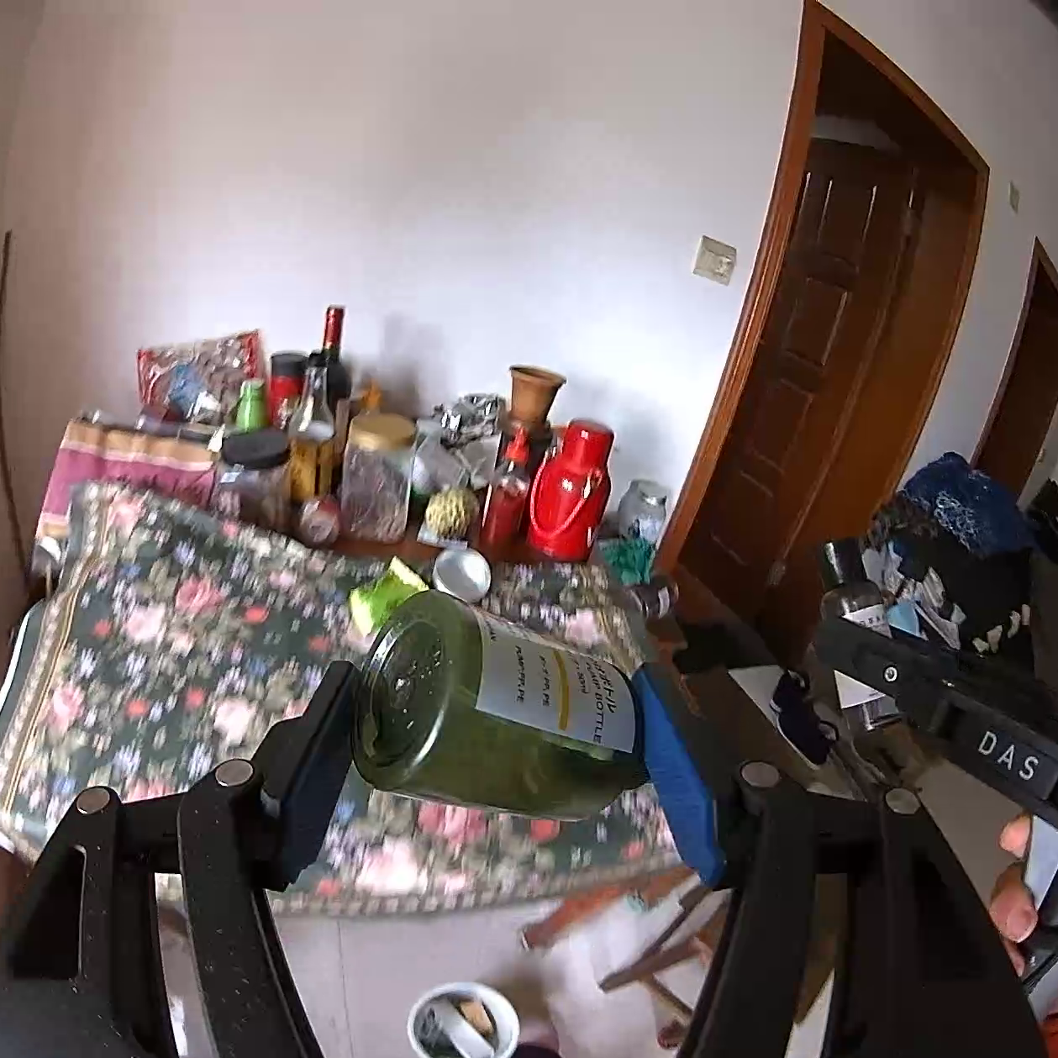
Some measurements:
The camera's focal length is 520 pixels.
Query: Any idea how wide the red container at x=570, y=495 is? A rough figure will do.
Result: 10 cm.
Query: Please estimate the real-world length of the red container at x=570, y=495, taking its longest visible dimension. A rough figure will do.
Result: 19 cm.
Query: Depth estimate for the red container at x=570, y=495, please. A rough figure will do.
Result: 67 cm.
